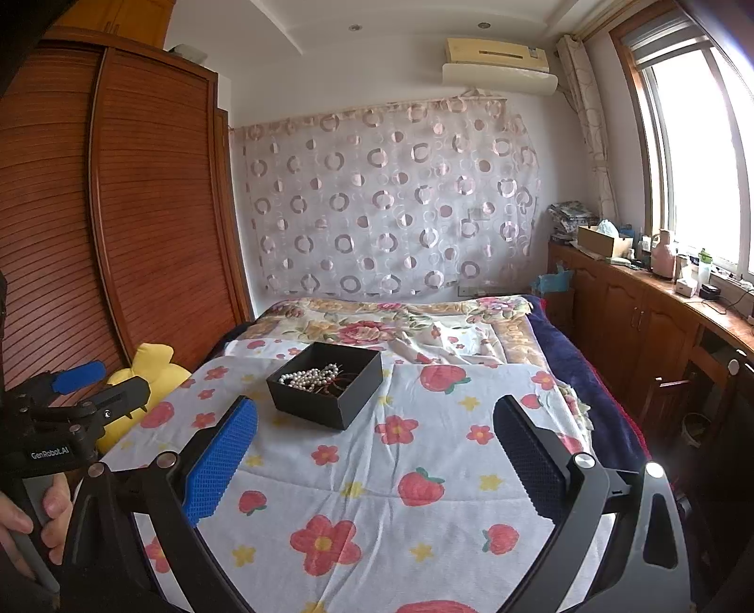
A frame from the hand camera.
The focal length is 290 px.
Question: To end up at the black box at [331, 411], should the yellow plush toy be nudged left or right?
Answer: right

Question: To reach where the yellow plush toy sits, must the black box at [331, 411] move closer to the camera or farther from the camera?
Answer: farther

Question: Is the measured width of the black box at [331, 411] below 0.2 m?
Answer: yes

